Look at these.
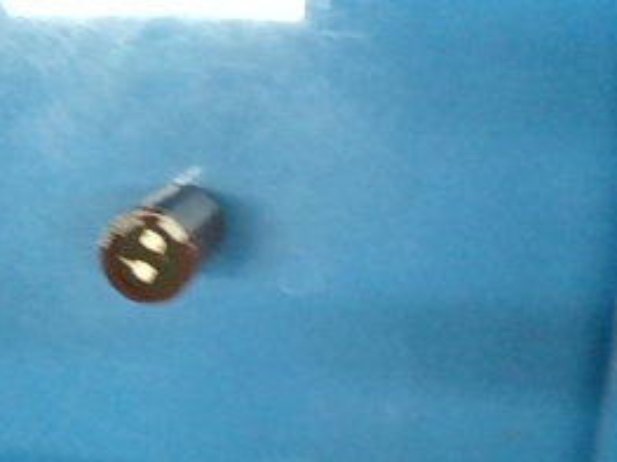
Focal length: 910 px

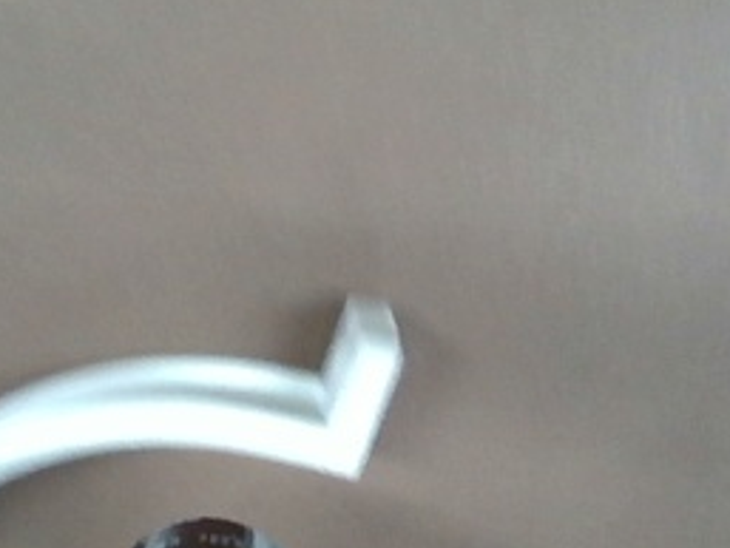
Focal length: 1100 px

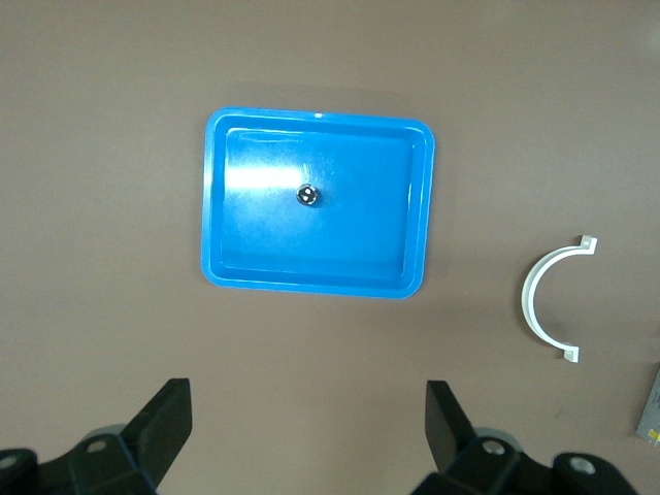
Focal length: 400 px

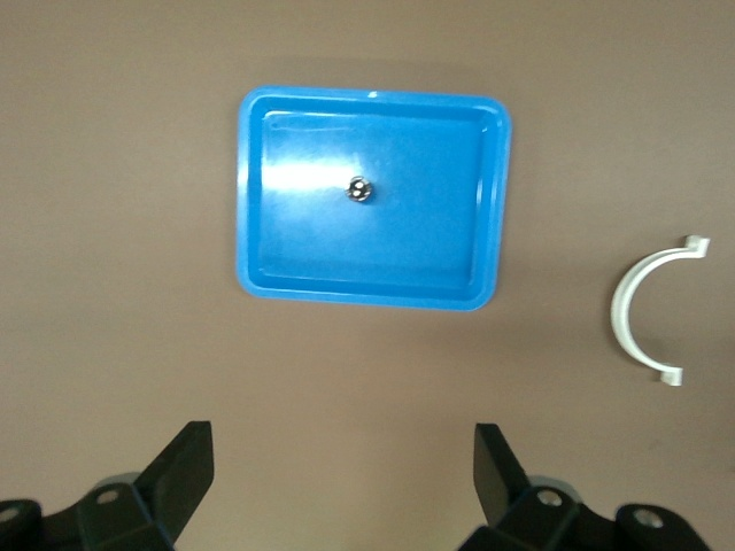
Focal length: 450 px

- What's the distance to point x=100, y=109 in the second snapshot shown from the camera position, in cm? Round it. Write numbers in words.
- twenty centimetres
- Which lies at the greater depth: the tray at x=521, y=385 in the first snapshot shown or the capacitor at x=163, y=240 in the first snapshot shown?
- the tray
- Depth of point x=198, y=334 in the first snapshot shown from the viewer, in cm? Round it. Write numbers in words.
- thirty-three centimetres
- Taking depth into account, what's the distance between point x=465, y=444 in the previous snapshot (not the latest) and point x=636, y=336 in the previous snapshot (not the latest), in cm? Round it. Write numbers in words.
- seventy centimetres
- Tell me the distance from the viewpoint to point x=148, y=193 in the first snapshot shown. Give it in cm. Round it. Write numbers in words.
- thirty-two centimetres
